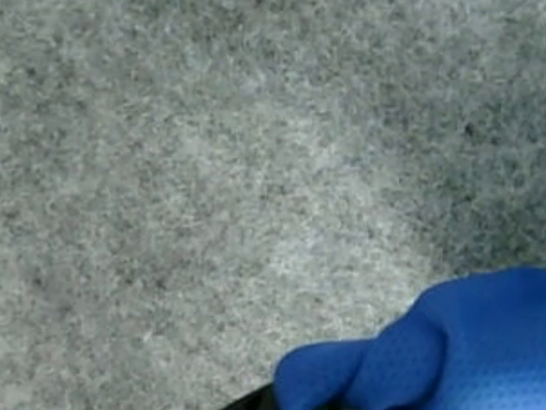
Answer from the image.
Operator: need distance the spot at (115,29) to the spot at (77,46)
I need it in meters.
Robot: 0.008
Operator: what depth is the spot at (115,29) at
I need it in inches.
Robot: 6.4
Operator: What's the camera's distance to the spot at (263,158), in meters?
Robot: 0.167
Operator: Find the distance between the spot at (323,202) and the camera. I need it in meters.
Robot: 0.169
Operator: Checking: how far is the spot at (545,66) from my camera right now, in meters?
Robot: 0.164
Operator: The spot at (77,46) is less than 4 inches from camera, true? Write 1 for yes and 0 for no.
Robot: 0
